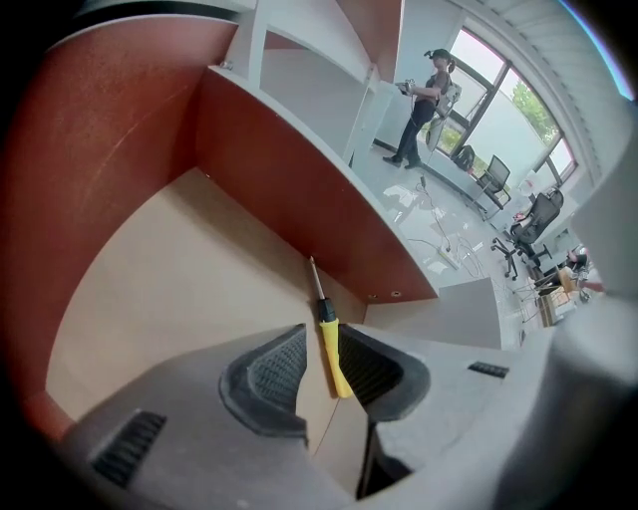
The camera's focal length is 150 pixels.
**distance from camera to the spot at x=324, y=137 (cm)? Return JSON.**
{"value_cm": 49.6}

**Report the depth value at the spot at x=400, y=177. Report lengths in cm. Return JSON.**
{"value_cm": 154.4}

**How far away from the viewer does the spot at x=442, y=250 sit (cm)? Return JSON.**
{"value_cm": 95.6}

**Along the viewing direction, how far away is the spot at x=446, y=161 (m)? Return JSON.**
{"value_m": 1.924}

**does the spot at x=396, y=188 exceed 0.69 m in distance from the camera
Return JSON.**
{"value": true}

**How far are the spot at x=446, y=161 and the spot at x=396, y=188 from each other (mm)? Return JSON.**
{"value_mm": 1792}

